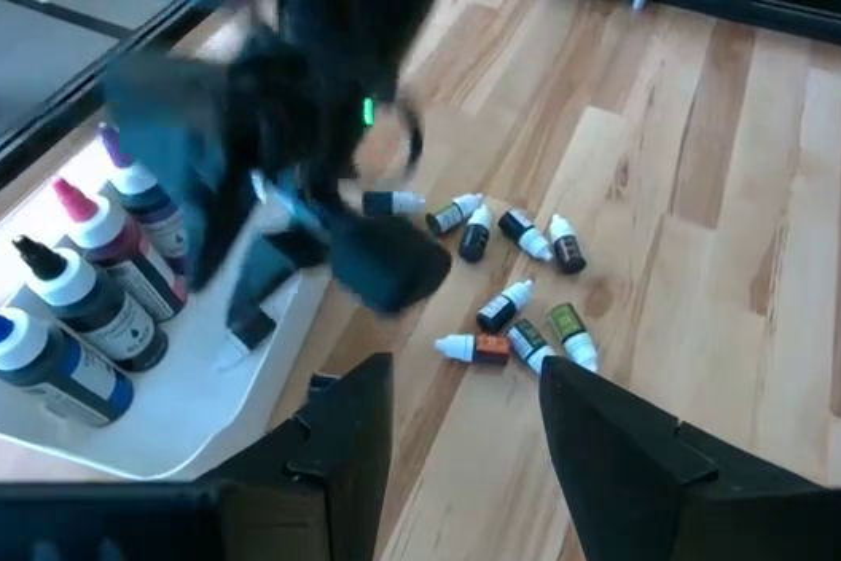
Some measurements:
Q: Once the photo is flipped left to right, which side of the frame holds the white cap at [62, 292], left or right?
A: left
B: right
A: B
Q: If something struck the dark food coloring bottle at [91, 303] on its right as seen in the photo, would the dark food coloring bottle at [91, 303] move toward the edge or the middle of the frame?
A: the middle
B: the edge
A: B
